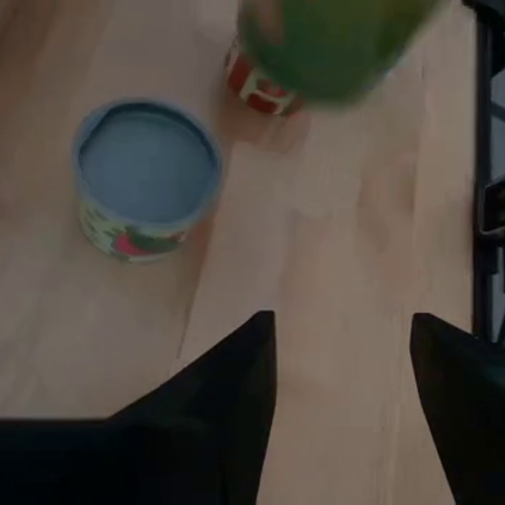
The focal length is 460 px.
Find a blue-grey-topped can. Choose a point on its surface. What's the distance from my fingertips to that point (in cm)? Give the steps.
Where the fingertips would meet: at (351, 336), depth ≈ 11.0 cm
Blue-grey-topped can: at (145, 152), depth ≈ 20.9 cm
Forward = object depth − fingertip depth = 20.9 − 11.0 = 9.9 cm
Right of the fingertips ≈ -8.6 cm
Down from the fingertips ≈ -6.7 cm
Straight-line distance = √(forward² + right² + down²) = √(9.9² + (-8.6)² + (-6.7)²) = 14.7 cm
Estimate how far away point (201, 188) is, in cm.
21.4
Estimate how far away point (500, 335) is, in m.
0.33
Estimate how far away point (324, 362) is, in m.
0.27
